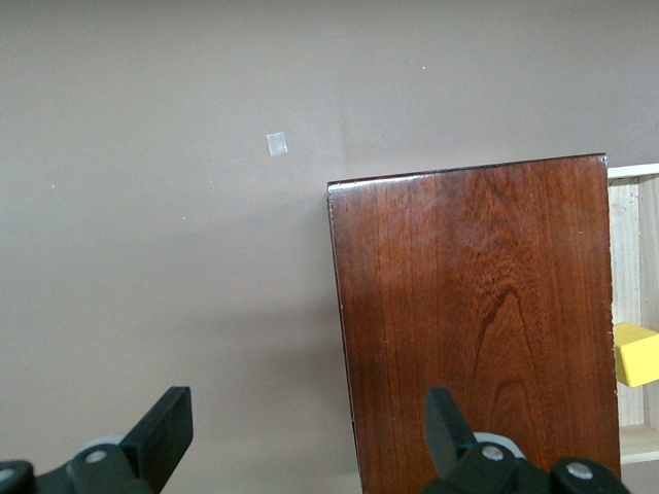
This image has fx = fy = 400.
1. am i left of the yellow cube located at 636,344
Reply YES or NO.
YES
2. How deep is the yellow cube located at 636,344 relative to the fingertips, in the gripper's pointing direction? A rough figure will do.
about 26 centimetres
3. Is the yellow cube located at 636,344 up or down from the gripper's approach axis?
down
